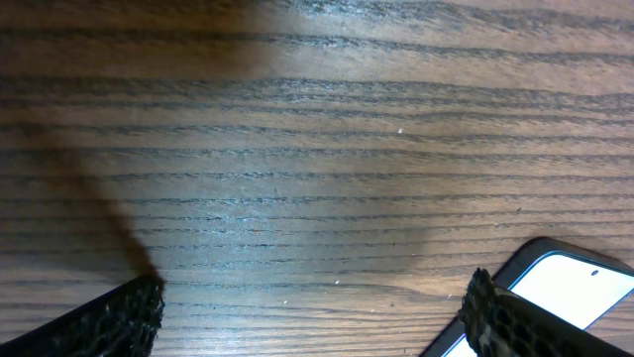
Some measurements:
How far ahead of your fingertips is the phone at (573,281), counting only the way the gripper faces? 0.032 meters
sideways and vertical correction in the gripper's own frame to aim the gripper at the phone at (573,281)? right 0.109 meters, down 0.026 meters
